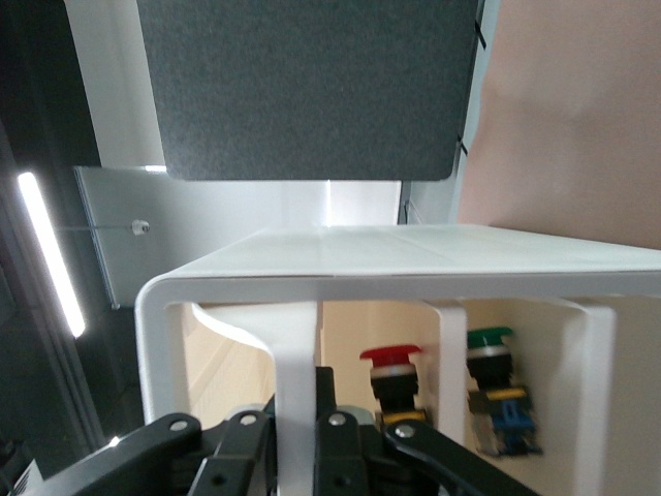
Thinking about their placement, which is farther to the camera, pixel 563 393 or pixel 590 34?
pixel 590 34

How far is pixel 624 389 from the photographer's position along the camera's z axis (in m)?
0.23

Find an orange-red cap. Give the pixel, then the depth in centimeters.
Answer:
(391, 355), 24.3 centimeters

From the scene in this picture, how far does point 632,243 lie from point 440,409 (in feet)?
0.65

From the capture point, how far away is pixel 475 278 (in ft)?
0.56

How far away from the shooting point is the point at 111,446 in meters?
0.10

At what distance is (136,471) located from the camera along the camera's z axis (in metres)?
0.10

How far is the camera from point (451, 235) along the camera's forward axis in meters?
0.35

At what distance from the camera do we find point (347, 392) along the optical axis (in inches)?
11.05

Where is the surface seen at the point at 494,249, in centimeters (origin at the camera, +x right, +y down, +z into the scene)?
(9.9, -0.2, 24.6)

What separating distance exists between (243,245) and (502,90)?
0.37 m

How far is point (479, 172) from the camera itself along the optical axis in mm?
542

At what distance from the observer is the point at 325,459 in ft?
0.30

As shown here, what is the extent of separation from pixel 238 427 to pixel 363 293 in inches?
3.07

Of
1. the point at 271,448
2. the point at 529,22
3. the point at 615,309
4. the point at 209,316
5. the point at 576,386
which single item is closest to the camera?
the point at 271,448

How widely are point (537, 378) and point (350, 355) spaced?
118mm

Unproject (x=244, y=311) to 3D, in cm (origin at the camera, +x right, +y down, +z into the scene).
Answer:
(-3.8, 2.5, 16.8)

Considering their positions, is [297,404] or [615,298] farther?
[615,298]
